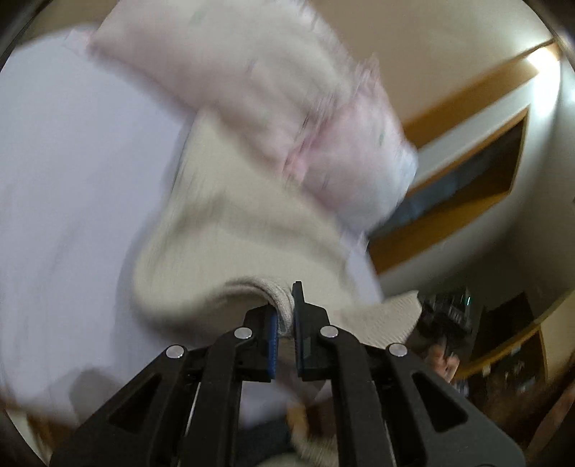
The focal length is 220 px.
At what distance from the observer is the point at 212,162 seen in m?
0.28

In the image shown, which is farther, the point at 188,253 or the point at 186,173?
the point at 186,173

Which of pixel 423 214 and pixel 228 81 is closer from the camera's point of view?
pixel 228 81

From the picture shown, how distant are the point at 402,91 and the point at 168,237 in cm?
76.1

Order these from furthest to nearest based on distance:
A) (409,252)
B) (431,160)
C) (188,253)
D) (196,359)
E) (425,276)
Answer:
1. (425,276)
2. (409,252)
3. (431,160)
4. (188,253)
5. (196,359)

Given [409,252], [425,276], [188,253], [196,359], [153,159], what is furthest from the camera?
[425,276]

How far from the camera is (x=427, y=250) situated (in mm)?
1730

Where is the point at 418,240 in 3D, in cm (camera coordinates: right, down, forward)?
(120.1, 4.5, 177.1)

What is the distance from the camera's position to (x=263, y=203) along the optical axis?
336 mm

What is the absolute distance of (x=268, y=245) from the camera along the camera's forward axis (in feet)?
1.01

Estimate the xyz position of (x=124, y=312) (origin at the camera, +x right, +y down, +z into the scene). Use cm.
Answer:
(-12.1, 5.8, 12.5)

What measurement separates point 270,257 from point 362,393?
9.79 inches

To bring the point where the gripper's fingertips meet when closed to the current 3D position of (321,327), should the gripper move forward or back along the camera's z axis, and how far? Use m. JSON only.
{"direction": "back", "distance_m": 0.046}

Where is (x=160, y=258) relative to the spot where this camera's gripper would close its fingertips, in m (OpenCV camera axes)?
(-0.104, -0.015, 0.031)

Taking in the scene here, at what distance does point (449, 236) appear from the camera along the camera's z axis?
62.62 inches

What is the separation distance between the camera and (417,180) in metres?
0.92

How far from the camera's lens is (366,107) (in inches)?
19.50

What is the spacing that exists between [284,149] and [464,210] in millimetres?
1944

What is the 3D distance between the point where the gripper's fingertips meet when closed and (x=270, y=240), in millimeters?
187

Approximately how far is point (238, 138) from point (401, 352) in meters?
0.43

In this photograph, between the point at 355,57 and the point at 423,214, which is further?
the point at 423,214

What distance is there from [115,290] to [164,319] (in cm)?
4.6

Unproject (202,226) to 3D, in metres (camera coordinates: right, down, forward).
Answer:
(-0.087, -0.009, 0.218)

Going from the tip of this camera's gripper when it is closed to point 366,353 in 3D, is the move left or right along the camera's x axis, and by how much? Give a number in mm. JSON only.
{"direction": "right", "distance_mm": 28}

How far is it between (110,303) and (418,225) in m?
2.16

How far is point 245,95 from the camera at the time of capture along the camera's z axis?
0.33 meters

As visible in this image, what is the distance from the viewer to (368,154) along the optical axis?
21.17 inches
